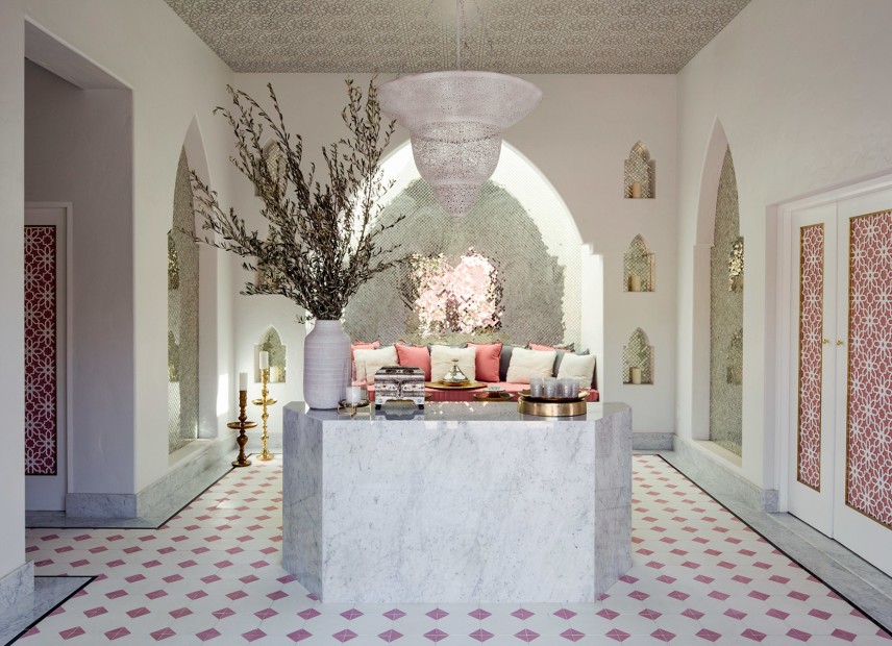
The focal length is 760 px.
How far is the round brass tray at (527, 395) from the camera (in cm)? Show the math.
Endpoints: (517, 395), (597, 395)
Actual span: about 40.1 cm
Apparent span = 597 - 517 = 80 px
Depth = focal length * actual span / apparent span = 760 * 40.1 / 80 = 380.9 cm
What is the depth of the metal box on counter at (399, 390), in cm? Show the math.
Endpoints: (374, 387), (425, 387)
Actual span: about 26.0 cm
Apparent span = 425 - 374 = 51 px
Depth = focal length * actual span / apparent span = 760 * 26.0 / 51 = 387.5 cm
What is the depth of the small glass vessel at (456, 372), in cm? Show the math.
Endpoints: (455, 359), (455, 386)
Actual span: about 26.9 cm
Apparent span = 386 - 359 = 27 px
Depth = focal length * actual span / apparent span = 760 * 26.9 / 27 = 757.2 cm
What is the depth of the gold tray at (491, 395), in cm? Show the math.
Endpoints: (472, 396), (513, 396)
Actual span: about 36.0 cm
Apparent span = 513 - 472 = 41 px
Depth = focal length * actual span / apparent span = 760 * 36.0 / 41 = 667.3 cm
